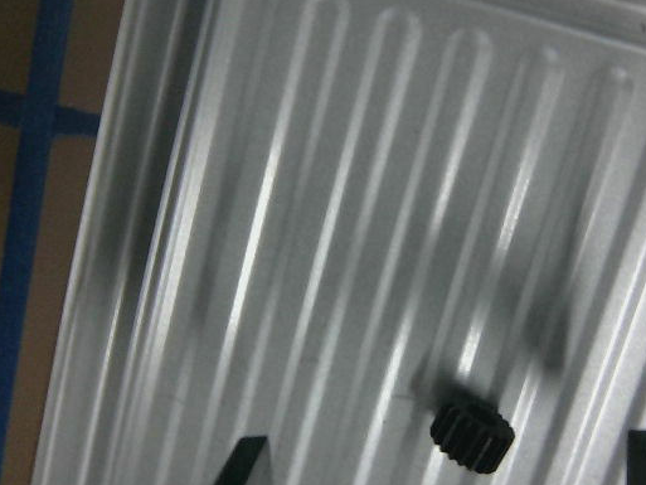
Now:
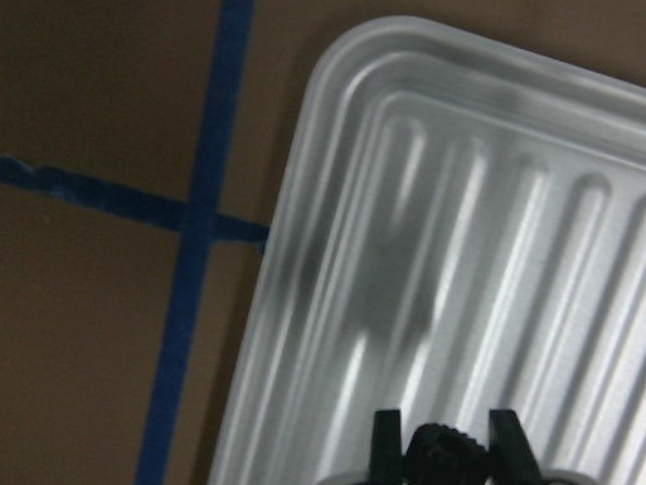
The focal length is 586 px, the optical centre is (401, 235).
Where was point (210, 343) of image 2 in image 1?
[60, 254]
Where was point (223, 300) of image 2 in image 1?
[70, 203]
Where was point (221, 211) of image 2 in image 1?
[61, 103]
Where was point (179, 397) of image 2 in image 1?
[30, 318]
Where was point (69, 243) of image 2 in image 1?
out of view
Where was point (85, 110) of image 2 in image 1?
out of view
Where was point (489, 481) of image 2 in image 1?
on the gripper
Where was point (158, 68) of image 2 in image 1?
out of view
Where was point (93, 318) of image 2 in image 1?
out of view
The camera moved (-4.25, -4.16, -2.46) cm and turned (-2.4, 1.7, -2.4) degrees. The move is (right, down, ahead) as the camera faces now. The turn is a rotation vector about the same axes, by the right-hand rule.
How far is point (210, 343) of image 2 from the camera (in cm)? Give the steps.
In image 1: (60, 254)
Lens distortion: small
Without the rotation = (60, 254) rotated by (2.4, -1.7, 2.4) degrees = (36, 215)
Disparity in x = 36 − 210 = -174 px
Pixels from centre = 36 − 401 = -365 px
Depth = (focal length × move right − pixels from centre × move ahead) / disparity = (586 × (-4.25) − (-365) × (-2.46)) / (-174) = (-2490.5 − 897.9) / (-174) = -3388.4 / (-174) = 19.5 cm
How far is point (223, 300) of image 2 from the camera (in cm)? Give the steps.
In image 1: (70, 203)
Lens distortion: small
Without the rotation = (70, 203) rotated by (2.4, -1.7, 2.4) degrees = (48, 163)
Disparity in x = 48 − 223 = -175 px
Pixels from centre = 48 − 401 = -353 px
Depth = (focal length × move right − pixels from centre × move ahead) / disparity = (586 × (-4.25) − (-353) × (-2.46)) / (-175) = (-2490.5 − 868.38) / (-175) = -3358.88 / (-175) = 19.2 cm
